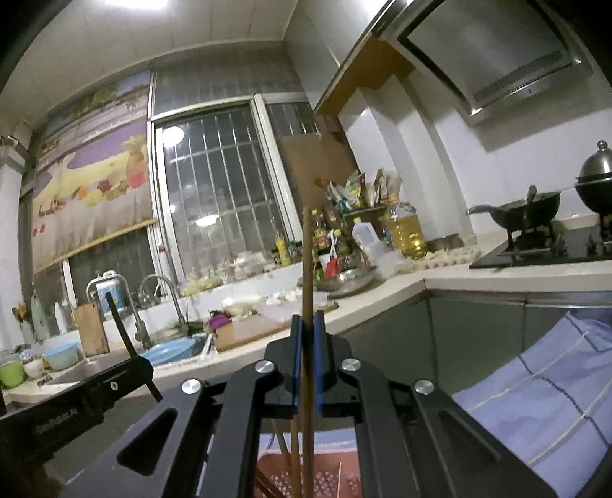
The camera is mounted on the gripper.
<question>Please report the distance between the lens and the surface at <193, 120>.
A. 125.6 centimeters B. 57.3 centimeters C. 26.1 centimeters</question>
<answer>A</answer>
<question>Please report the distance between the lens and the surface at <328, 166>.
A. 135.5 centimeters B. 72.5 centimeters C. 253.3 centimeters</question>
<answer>A</answer>
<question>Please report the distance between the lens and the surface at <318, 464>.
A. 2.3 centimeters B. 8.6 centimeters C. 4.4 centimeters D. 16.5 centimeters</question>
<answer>D</answer>
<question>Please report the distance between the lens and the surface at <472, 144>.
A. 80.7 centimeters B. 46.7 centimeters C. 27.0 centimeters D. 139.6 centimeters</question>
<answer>A</answer>
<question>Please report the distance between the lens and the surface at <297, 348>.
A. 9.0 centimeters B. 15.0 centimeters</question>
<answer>A</answer>
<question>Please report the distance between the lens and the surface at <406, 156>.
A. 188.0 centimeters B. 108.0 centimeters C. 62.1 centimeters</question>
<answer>B</answer>
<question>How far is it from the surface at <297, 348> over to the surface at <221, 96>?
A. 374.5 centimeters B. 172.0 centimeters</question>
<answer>B</answer>
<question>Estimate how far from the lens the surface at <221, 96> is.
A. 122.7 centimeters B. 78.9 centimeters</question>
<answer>A</answer>
